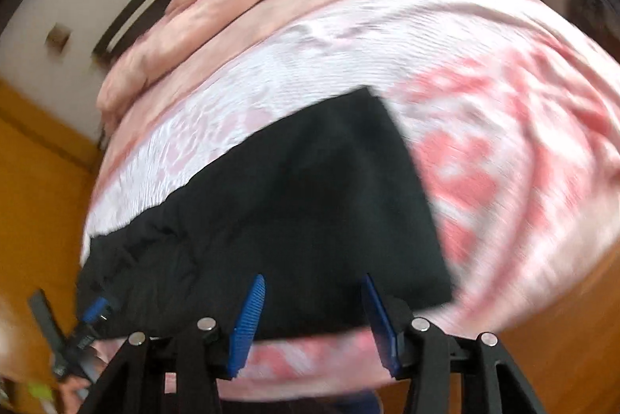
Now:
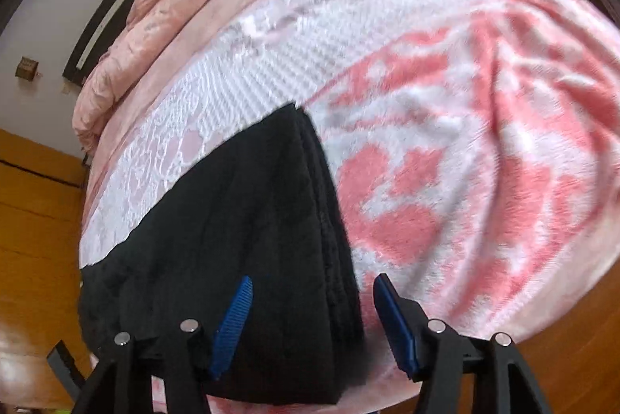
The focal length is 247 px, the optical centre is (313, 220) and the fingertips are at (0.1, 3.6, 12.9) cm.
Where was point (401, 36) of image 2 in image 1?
[457, 59]
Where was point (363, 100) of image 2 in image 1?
[430, 99]
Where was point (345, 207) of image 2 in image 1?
[424, 171]
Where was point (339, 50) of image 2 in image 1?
[407, 61]
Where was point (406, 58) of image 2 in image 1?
[462, 75]
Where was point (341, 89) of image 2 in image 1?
[412, 89]
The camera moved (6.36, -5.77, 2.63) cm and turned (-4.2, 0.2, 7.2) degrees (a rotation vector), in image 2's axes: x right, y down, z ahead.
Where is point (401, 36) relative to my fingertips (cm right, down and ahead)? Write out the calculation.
In image 1: (457, 59)
Lens distortion: too large to triangulate
Depth by eye ≈ 17.0 cm
Right of the camera ≈ 8.1 cm
Down from the camera ≈ -17.0 cm
From the fingertips = (right, down, depth) - fingertips = (8.1, -17.0, 17.0) - (0.1, 3.6, 12.9) = (8.0, -20.6, 4.1) cm
Between the fingers? no
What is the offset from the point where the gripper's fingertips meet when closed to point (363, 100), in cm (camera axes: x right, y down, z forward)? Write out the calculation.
In image 1: (430, 99)
Lens distortion: too large to triangulate
Depth by eye ≈ 16.8 cm
Right of the camera ≈ 3.8 cm
Down from the camera ≈ -9.1 cm
From the fingertips = (right, down, depth) - fingertips = (3.8, -9.1, 16.8) - (0.1, 3.6, 12.9) = (3.7, -12.7, 3.9) cm
Between the fingers? no
